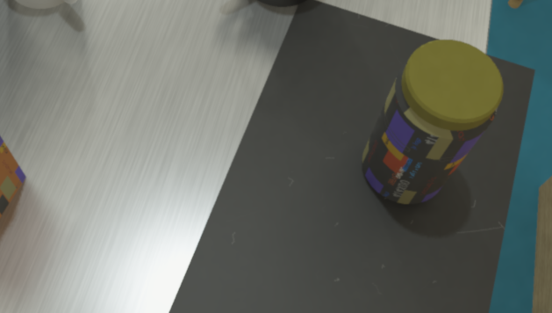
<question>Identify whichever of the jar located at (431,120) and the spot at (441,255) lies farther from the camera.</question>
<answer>The spot at (441,255)</answer>
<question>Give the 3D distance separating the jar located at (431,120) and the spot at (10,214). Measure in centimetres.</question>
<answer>Roughly 35.2 cm</answer>
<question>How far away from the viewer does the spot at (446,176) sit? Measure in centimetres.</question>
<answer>Roughly 53.3 cm</answer>
